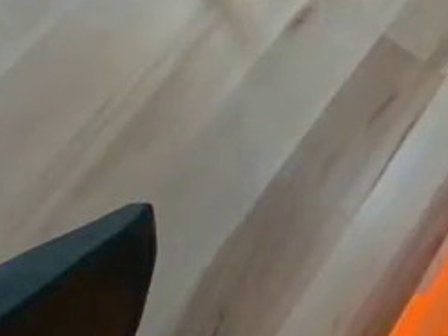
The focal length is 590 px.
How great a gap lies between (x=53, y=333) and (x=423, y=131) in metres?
0.25

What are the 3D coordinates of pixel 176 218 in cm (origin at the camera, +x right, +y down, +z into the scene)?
(-2.0, 2.3, 28.2)

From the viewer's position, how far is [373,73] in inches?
11.99

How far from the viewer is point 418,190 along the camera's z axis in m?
0.29

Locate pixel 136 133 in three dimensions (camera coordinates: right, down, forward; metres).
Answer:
(-0.040, -0.017, 0.292)

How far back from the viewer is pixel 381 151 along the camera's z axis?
0.29m

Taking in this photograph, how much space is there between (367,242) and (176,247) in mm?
90

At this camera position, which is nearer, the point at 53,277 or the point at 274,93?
the point at 53,277

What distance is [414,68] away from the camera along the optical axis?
1.004 ft

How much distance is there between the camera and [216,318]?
27.0cm

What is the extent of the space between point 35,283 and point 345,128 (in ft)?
0.78

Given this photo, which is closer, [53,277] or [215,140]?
[53,277]

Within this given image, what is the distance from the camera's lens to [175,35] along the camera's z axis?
1.009ft

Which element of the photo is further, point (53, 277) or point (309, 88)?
point (309, 88)

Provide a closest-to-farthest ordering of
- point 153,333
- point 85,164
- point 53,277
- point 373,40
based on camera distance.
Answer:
point 53,277 → point 153,333 → point 85,164 → point 373,40

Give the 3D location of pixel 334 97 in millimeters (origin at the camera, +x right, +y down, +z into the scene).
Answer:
(58, -37, 300)

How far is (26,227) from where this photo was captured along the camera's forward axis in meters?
0.28

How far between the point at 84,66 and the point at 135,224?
215 mm

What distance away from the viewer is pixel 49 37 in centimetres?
30.5

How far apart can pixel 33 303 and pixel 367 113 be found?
0.25 m

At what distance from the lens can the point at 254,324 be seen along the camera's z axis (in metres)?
0.27

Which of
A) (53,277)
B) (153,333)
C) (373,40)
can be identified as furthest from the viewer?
(373,40)

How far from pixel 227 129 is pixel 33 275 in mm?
217
